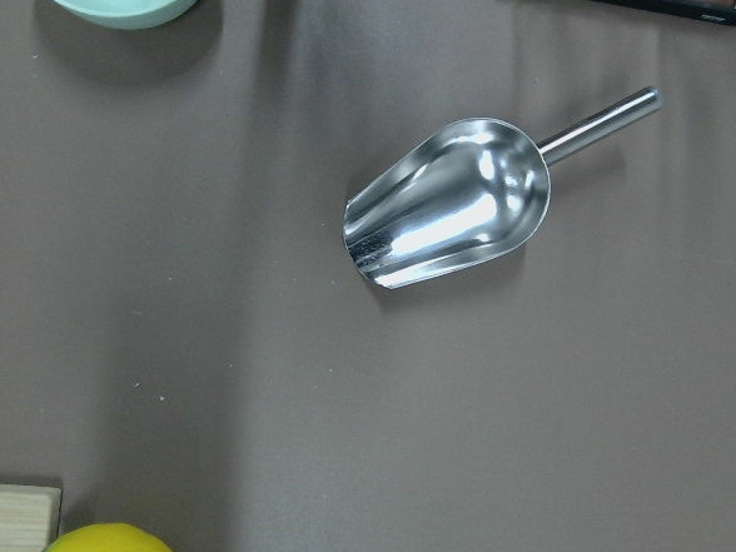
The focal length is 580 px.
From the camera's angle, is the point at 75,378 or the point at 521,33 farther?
the point at 521,33

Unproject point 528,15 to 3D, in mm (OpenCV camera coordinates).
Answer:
(129, -208, 458)

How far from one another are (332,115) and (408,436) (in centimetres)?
24.4

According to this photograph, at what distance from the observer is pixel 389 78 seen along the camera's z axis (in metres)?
0.443

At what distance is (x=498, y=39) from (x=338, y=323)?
0.842ft

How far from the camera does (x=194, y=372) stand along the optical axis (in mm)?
410

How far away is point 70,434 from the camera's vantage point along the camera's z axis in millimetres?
399

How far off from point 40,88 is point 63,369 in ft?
0.666

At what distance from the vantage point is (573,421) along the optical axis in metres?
0.432

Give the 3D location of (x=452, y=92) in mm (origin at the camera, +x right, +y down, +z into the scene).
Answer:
(66, -143, 447)

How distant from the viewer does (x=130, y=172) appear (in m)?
0.418

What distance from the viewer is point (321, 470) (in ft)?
1.352

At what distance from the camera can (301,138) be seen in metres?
0.432

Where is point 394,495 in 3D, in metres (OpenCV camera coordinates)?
(0.019, 0.156, 0.415)

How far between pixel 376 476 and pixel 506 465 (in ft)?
0.314

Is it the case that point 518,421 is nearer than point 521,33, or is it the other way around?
point 518,421

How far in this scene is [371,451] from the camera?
0.417m

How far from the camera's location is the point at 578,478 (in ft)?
1.406

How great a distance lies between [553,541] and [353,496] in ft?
0.493

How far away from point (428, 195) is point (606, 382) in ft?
0.643
